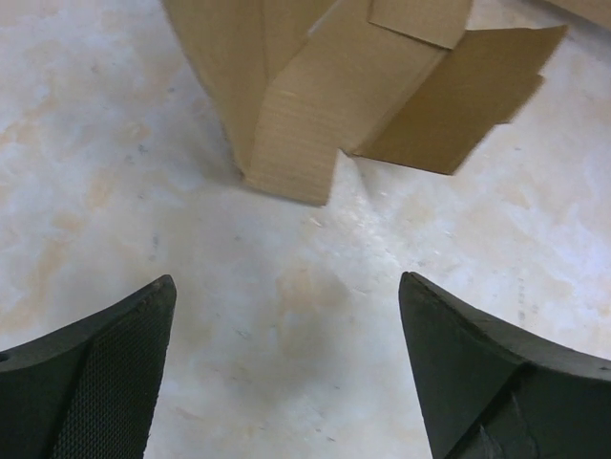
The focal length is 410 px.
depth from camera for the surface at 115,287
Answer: 16.3 cm
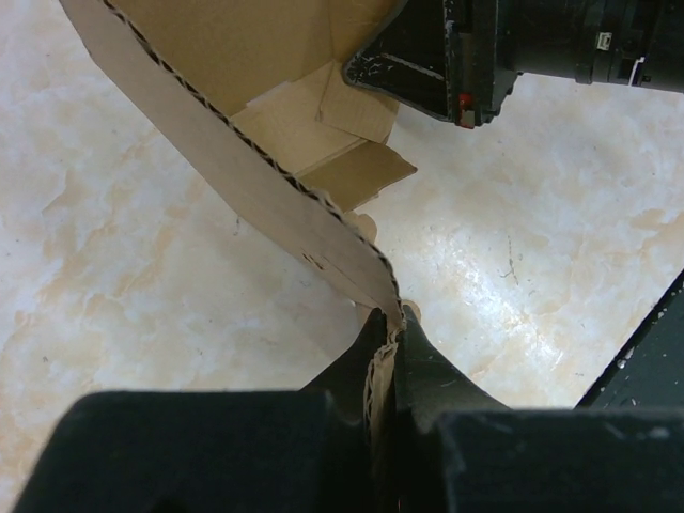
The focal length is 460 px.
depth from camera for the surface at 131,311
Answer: 26.7 cm
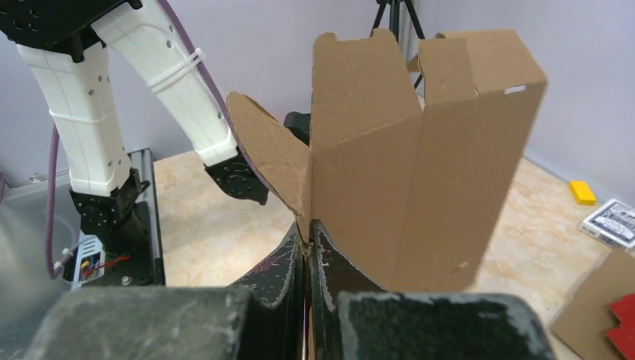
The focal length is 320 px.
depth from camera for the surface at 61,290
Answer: 48.5 cm
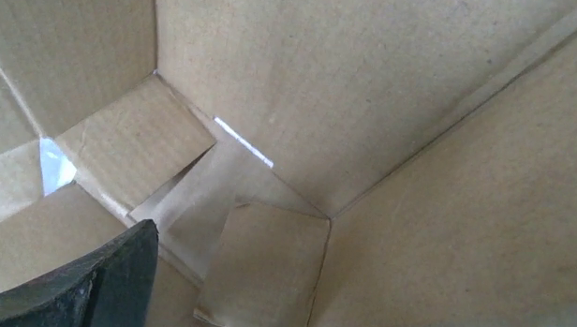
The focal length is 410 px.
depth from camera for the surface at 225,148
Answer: 15.9 cm
